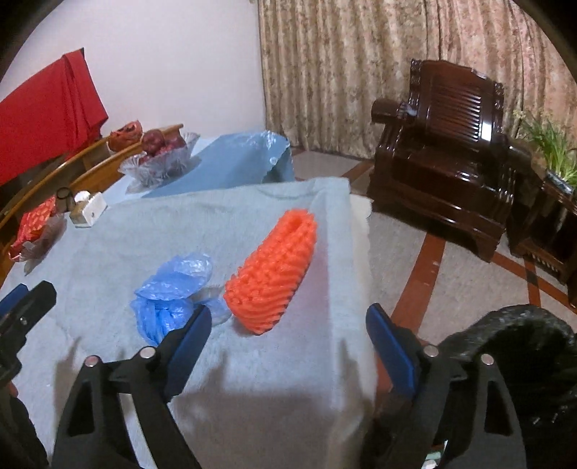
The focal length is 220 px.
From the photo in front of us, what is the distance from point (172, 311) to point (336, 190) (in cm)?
26.0

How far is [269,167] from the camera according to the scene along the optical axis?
2.570ft

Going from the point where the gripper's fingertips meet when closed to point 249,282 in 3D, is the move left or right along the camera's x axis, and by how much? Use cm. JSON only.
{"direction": "left", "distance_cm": 3.0}

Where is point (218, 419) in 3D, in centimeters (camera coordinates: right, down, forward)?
(-5.6, 13.7, 12.9)

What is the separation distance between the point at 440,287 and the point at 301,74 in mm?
2076

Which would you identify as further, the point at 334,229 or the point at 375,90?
the point at 375,90

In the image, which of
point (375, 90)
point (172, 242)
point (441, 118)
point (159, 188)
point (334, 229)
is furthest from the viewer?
point (375, 90)

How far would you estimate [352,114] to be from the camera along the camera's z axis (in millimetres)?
1662

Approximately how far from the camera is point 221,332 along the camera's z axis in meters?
0.193

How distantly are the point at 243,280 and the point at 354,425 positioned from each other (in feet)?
0.438

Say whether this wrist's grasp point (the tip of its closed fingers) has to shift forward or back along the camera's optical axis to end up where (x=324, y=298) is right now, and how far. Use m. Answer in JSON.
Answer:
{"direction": "forward", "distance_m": 0.054}

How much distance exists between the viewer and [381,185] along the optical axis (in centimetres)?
107.1

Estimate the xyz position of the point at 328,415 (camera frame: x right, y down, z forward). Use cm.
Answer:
(2.7, 11.4, 11.5)

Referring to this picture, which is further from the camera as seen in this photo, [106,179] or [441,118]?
[441,118]

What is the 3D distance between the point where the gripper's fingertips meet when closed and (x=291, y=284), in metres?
0.060

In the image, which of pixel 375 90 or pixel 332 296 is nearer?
pixel 332 296

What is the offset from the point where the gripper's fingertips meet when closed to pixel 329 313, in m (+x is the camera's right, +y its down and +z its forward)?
(0.031, 0.018, 0.041)

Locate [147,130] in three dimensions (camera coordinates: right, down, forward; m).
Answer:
(-1.103, -0.903, 1.288)

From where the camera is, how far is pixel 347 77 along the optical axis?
146.2cm

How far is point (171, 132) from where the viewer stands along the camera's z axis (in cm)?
113.3

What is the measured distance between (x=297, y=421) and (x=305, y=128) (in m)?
2.296

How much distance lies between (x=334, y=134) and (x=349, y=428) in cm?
216.7

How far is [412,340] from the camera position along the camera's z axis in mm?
77

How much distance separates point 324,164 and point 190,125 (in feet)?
4.031

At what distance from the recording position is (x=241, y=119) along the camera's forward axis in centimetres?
197.0

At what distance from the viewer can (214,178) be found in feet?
1.629

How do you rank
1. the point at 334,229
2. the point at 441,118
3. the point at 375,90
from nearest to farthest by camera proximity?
the point at 334,229 → the point at 441,118 → the point at 375,90
